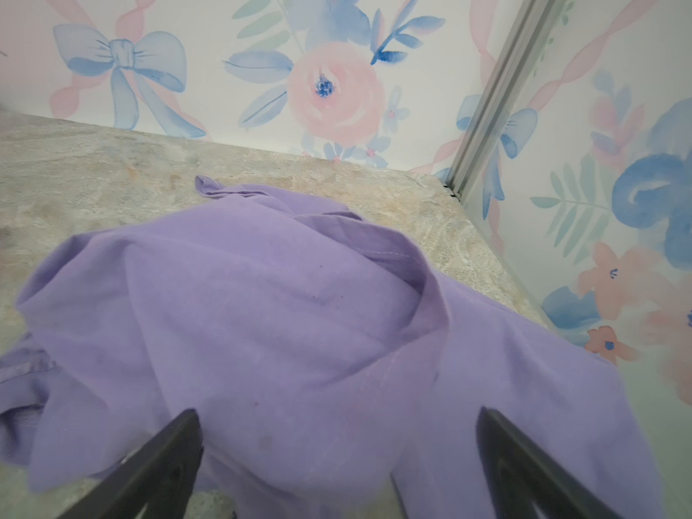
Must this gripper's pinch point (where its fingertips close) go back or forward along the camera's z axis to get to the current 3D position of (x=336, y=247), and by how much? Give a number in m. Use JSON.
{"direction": "forward", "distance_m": 0.053}

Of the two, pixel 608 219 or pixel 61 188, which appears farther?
pixel 608 219

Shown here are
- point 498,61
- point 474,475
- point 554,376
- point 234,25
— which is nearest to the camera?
point 474,475

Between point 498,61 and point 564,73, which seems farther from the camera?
point 498,61

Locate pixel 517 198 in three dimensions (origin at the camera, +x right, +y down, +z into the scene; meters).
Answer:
(0.242, -0.080, 0.415)

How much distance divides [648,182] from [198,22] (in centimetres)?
50.7

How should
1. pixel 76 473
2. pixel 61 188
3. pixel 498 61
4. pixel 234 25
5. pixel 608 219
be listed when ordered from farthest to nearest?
pixel 498 61 → pixel 234 25 → pixel 608 219 → pixel 61 188 → pixel 76 473

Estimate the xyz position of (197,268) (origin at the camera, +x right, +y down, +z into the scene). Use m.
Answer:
(-0.068, 0.004, 0.132)

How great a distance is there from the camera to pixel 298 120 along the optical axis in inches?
17.04

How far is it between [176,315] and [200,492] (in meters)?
0.083

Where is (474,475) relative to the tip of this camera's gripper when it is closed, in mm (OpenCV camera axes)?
(74, 62, 67)

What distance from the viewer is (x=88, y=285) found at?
0.136 meters

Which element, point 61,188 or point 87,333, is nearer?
point 87,333

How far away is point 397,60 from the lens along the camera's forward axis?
1.331 ft

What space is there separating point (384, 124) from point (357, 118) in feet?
0.146

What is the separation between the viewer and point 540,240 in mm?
376

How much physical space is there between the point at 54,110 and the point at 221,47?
23.9 cm

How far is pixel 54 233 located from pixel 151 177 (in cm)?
10.6

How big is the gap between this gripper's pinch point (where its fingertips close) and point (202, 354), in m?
0.063

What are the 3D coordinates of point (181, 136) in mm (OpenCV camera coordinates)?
(-243, -169, 422)

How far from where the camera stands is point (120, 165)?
313mm

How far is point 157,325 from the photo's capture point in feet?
0.408

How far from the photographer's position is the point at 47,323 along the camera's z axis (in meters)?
0.134

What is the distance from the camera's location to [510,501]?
0.072 m

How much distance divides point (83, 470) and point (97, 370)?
4.0cm

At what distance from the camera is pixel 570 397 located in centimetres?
18.7

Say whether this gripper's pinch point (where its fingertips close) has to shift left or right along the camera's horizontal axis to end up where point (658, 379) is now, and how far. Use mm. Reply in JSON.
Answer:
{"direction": "right", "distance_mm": 274}
